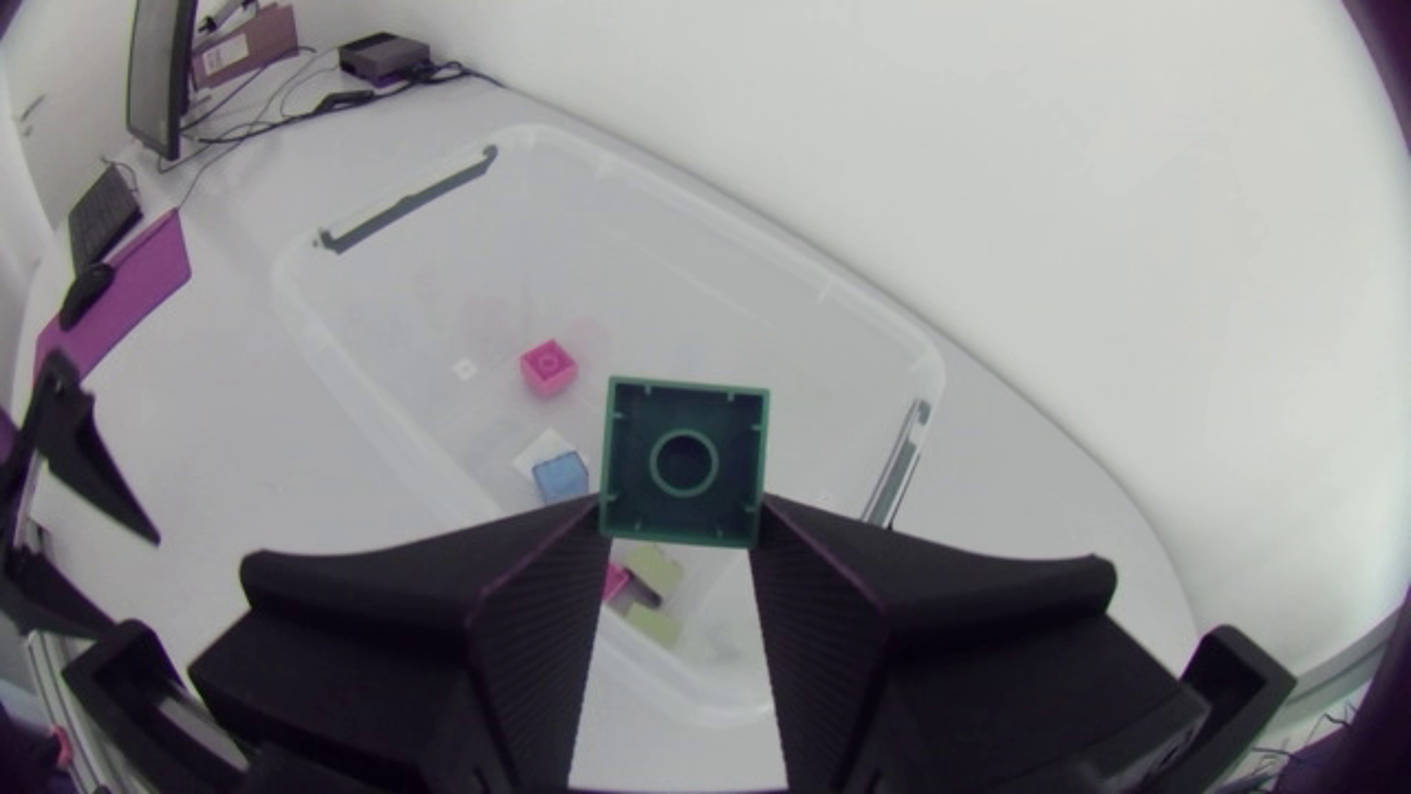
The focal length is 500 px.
grip width for the green brick - 31 mm
the green brick range from camera - 98 mm
